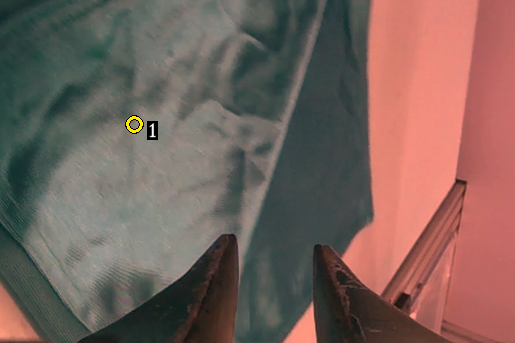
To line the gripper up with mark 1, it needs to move 48 mm left.
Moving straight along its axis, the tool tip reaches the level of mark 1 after 44 mm.
